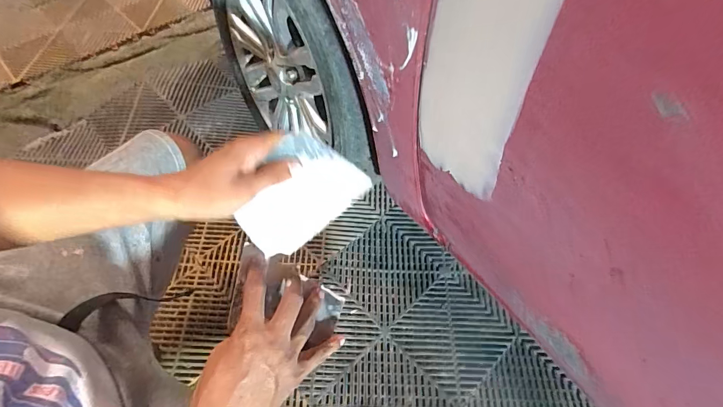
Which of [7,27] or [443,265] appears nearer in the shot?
[443,265]

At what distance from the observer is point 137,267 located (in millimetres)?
516

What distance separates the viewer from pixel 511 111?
0.357 metres

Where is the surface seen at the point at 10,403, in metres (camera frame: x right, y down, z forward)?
(-0.258, 0.147, 0.283)

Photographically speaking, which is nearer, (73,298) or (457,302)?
(73,298)

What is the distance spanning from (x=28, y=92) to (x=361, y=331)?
1170 mm

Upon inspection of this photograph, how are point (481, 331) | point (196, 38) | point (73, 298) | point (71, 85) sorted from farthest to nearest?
point (196, 38) > point (71, 85) > point (481, 331) > point (73, 298)

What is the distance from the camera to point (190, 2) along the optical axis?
1407mm

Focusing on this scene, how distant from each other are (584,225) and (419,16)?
0.248m

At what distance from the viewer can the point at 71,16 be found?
4.494 feet

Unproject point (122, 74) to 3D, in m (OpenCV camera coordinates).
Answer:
(-0.751, -0.405, 1.213)

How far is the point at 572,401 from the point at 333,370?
47.1 centimetres

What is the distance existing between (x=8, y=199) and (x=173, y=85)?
0.907 m

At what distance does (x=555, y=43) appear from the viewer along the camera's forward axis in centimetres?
28.1

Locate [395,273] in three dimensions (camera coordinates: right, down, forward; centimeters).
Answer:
(7.7, 16.0, 88.0)

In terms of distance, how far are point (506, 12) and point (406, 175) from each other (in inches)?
10.92

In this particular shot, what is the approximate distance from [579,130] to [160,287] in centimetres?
53.9

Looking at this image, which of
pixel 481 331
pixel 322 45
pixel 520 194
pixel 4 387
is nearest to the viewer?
pixel 4 387

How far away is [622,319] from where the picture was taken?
354 mm

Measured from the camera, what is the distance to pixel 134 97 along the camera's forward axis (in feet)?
3.635

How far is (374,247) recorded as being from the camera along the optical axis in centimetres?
92.2

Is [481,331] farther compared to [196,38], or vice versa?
[196,38]

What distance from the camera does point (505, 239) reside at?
45.8 centimetres
